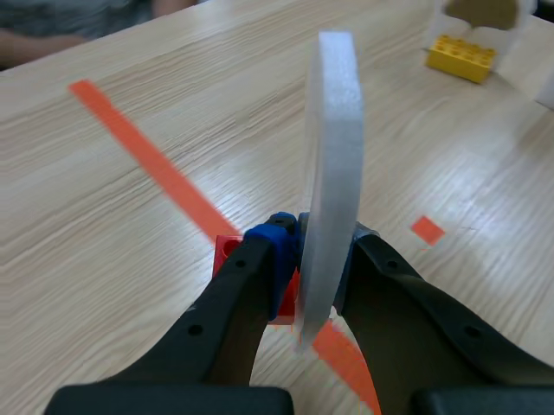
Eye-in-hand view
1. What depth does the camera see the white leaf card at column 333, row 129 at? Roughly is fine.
7 cm
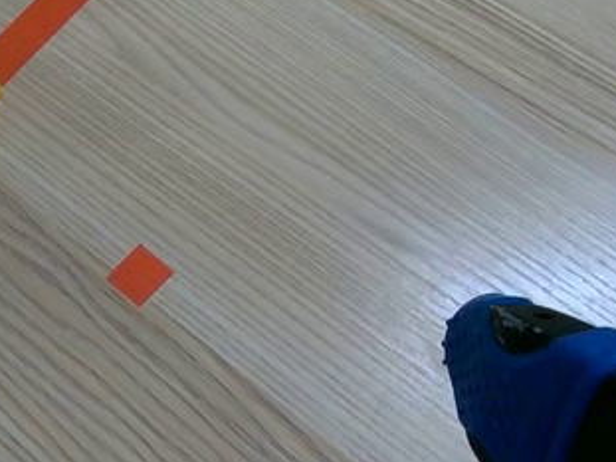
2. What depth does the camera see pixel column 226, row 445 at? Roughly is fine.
29 cm
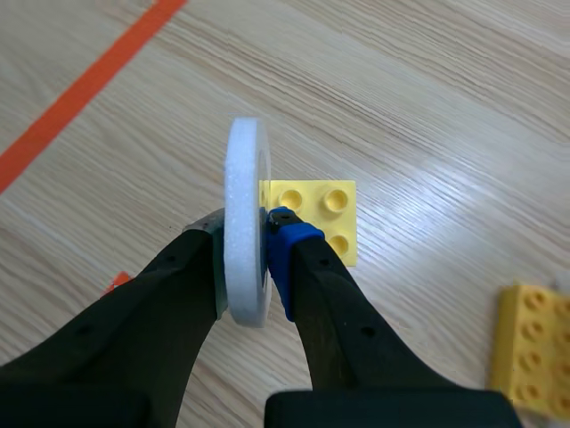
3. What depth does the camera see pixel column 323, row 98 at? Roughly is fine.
25 cm
